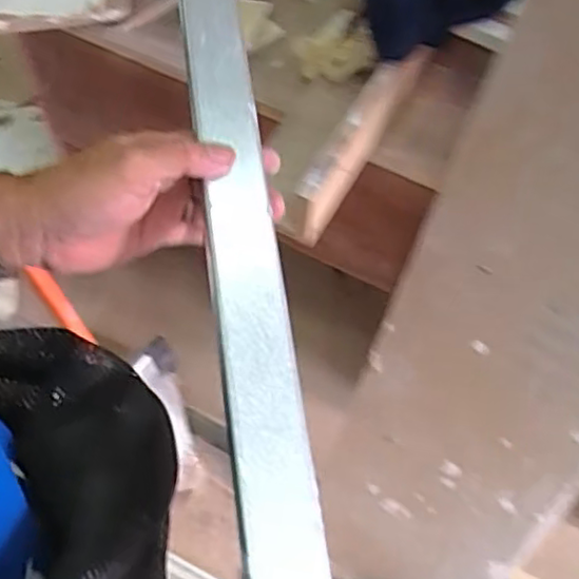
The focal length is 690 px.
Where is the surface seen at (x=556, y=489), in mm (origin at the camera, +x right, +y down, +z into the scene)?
(376, 281, 999)

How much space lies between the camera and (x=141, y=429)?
40.6 cm

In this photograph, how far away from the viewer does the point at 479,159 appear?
783 mm

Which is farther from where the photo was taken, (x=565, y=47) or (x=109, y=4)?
(x=109, y=4)

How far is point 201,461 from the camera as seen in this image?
139.6 cm

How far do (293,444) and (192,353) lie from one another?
3.943 ft

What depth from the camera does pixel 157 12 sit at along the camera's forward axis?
94.1 centimetres

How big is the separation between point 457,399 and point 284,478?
0.701m

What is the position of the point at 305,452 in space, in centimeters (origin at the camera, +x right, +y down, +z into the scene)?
(0.7, 7.7, 33.1)

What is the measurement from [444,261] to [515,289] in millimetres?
92

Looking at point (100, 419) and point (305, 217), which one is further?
point (305, 217)

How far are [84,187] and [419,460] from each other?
0.862 m

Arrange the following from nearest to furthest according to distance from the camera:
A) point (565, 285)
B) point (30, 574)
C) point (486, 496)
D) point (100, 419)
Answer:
point (30, 574)
point (100, 419)
point (565, 285)
point (486, 496)

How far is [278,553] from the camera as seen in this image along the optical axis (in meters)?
0.314

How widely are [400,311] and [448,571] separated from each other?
498mm

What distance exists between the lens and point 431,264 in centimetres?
88.6

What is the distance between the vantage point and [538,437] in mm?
958

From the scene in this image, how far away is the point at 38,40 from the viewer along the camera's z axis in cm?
100.9

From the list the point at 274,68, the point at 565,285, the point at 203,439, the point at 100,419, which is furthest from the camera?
the point at 203,439

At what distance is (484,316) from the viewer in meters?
0.896

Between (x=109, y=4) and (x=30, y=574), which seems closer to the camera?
(x=30, y=574)

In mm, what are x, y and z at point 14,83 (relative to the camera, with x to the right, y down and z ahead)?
(-842, -628, 2042)

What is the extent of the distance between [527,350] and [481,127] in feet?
1.009
